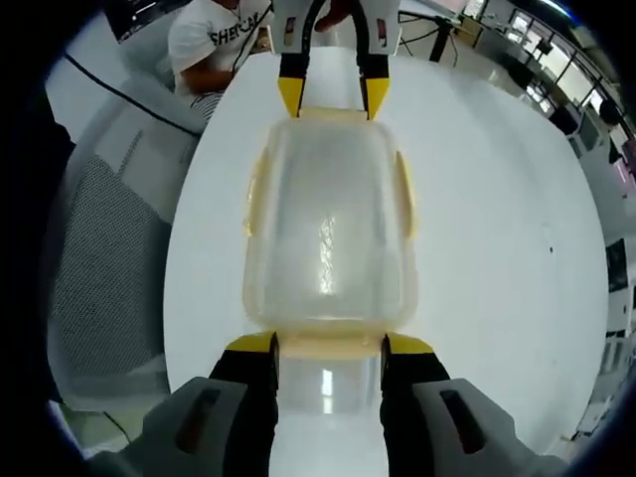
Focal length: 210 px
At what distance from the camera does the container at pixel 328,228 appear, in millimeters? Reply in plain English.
The container at pixel 328,228 has a depth from the camera of 186 millimeters.
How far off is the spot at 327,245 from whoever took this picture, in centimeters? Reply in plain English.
The distance between the lens and the spot at 327,245 is 18.1 centimeters.
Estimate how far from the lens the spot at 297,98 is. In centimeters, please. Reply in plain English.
Looking through the camera, the spot at 297,98 is about 14.9 centimeters away.
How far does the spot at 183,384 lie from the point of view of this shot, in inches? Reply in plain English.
In this image, the depth of the spot at 183,384 is roughly 6.7 inches.
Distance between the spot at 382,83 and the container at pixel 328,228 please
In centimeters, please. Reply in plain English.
As the crow flies, the spot at 382,83 to the container at pixel 328,228 is 13.9 centimeters.
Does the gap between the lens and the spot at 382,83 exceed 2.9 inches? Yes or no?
Yes.
